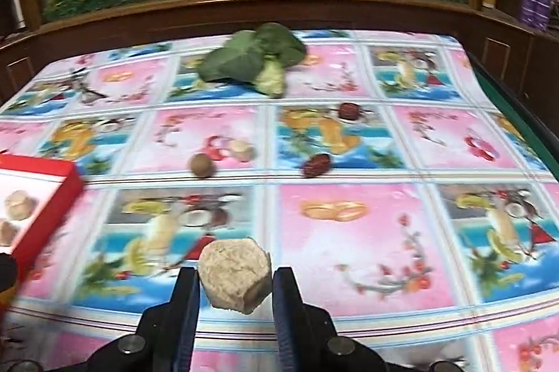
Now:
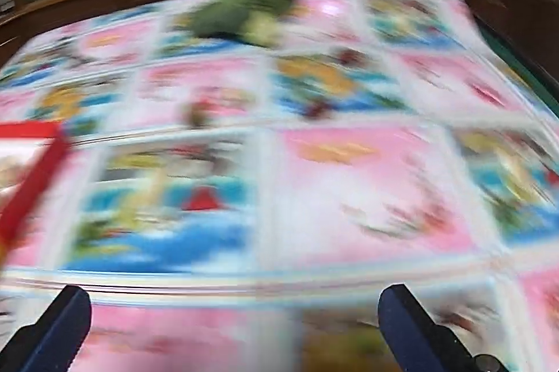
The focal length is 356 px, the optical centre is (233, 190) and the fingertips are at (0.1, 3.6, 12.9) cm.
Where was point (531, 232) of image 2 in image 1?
[512, 290]
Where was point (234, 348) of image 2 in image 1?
out of view
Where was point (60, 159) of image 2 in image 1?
[71, 197]
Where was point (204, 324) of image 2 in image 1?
[206, 365]
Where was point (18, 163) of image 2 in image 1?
[31, 197]
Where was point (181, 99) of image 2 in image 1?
[188, 146]
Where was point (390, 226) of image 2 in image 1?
[376, 283]
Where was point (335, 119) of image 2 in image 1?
[333, 175]
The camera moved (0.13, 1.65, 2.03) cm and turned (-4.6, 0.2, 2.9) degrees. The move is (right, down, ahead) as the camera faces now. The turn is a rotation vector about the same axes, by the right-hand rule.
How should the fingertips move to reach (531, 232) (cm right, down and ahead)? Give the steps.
In image 1: (512, 290)
Lens distortion: too large to triangulate
Estimated depth ≈ 17.2 cm
Right of the camera ≈ 19.8 cm
Down from the camera ≈ 2.8 cm
Offset = (right, down, depth) − fingertips = (19.8, 2.8, 17.2) − (0.1, 3.6, 12.9) = (19.7, -0.8, 4.3) cm
Is that point where the fingertips would close? no
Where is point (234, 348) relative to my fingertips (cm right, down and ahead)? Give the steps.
In image 1: out of view, so can't triangulate
Estimated depth ≈ 15.9 cm
Right of the camera ≈ 0.1 cm
Down from the camera ≈ 7.6 cm
Offset = (right, down, depth) − fingertips = (0.1, 7.6, 15.9) − (0.1, 3.6, 12.9) = (0.0, 4.0, 3.0) cm
Is that point where the fingertips would close? no
